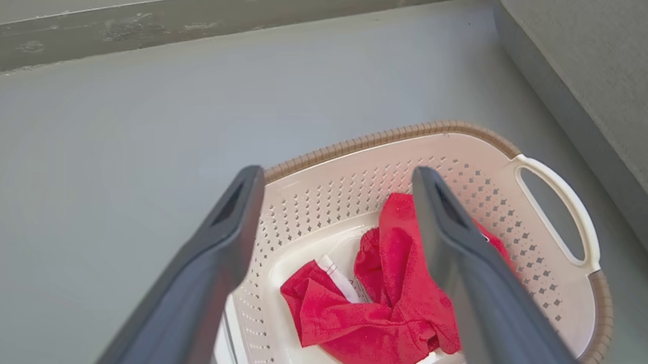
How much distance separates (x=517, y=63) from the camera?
0.527 meters

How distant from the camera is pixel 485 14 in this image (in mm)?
638

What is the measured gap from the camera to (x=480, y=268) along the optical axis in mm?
72

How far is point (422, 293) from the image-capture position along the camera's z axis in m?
0.336

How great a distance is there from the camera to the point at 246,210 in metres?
0.089

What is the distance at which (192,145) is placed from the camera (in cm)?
47.2

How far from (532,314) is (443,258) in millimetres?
22

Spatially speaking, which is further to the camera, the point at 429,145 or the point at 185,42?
the point at 185,42

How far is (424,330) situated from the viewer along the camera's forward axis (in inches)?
13.20

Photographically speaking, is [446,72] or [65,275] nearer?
[65,275]

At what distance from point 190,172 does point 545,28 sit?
468 mm

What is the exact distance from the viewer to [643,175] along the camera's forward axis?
1.237ft

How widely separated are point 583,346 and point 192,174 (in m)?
0.416

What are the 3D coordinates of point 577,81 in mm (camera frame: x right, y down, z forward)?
(293, -117, 418)

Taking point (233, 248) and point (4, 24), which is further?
point (4, 24)

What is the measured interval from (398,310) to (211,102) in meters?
0.354

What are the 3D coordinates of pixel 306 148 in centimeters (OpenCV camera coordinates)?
(-2.3, -4.5, 48.4)

